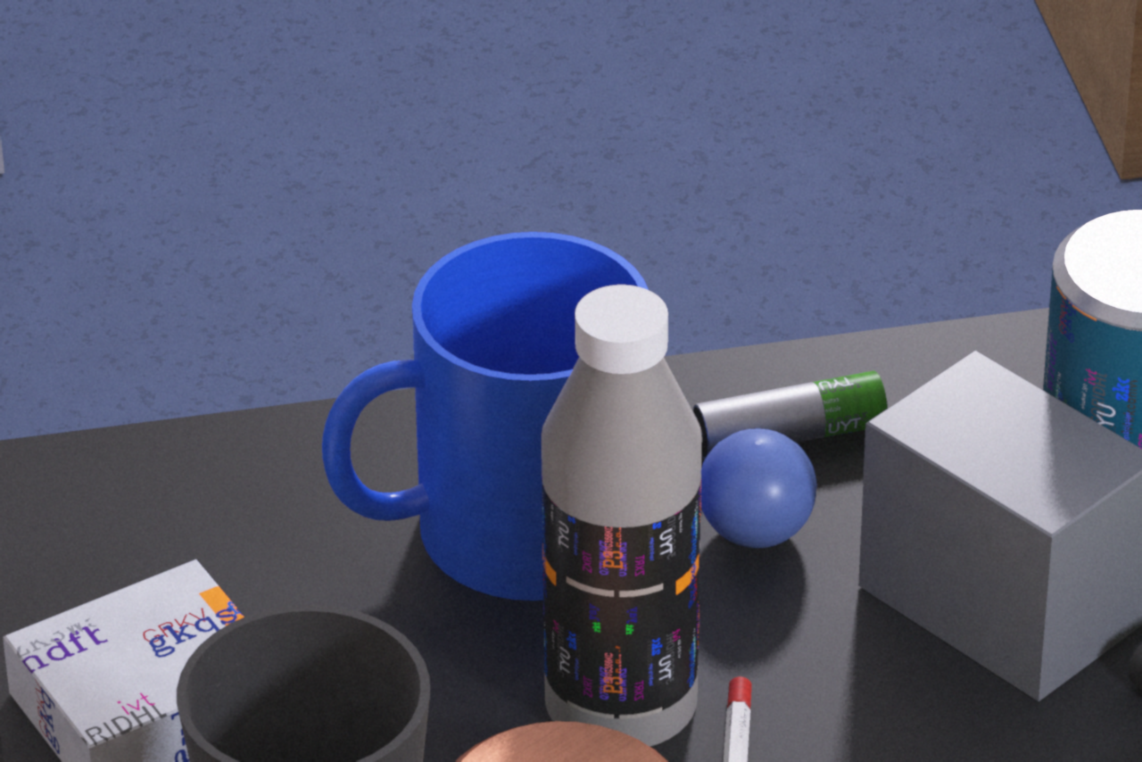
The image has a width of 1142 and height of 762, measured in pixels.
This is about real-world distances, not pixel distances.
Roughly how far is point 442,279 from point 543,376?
72 millimetres

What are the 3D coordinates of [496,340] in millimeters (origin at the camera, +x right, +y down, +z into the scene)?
(-27, -15, 1638)

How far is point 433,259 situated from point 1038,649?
173.9 centimetres

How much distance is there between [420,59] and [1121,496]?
1960mm

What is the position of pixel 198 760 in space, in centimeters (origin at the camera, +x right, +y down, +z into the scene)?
(-11.5, 11.8, 140.0)

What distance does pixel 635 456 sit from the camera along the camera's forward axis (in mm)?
1475

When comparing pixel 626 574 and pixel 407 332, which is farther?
pixel 407 332

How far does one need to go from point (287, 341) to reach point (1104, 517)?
1.697 meters

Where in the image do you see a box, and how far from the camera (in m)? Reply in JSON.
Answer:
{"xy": [1004, 524], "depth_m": 1.538}

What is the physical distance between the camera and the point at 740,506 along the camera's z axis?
5.275 feet

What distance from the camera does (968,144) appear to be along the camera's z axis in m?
3.370

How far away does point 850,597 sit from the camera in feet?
5.294

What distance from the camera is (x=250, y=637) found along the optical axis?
1438mm

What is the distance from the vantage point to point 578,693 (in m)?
1.543

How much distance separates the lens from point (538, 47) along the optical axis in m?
3.470

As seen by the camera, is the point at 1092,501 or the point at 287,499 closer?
the point at 1092,501

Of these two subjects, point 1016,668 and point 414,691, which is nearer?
point 414,691

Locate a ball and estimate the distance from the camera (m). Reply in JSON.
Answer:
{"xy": [757, 488], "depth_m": 1.606}

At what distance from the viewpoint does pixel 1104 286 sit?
1554 mm
